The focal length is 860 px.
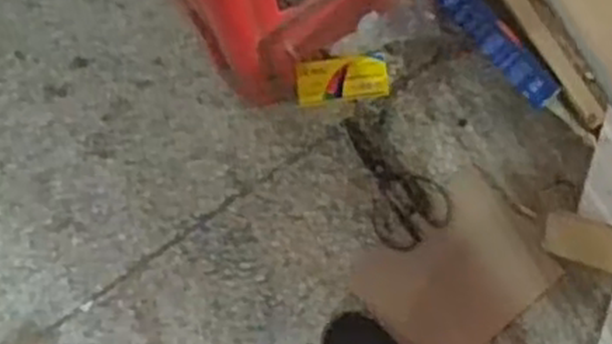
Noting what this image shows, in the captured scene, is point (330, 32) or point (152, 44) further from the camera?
point (152, 44)

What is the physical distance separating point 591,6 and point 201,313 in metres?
1.004

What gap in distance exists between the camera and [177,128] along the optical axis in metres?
1.274

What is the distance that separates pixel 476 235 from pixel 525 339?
170 millimetres

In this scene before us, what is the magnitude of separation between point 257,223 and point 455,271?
0.294 meters

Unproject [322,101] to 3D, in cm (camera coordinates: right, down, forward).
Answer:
(2.5, -9.8, 124.0)

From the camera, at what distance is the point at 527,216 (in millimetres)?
1203

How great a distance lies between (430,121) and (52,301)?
0.595 metres

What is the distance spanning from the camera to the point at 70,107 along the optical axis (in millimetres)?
1279

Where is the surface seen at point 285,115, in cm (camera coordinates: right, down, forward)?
(-2.6, -7.9, 125.8)

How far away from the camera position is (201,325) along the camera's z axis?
1247 mm

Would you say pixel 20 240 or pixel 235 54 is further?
pixel 20 240

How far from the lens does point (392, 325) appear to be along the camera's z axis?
4.050 feet

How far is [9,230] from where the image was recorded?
128.1 centimetres

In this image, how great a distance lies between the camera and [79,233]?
1.271 meters

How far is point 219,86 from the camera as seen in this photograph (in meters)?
1.270

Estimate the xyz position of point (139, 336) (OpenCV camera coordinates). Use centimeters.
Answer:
(-23.4, 23.5, 124.6)

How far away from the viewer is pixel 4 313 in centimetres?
127.3

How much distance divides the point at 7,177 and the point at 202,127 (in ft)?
0.914

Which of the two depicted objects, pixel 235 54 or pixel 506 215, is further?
pixel 506 215

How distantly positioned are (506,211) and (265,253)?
1.151 feet
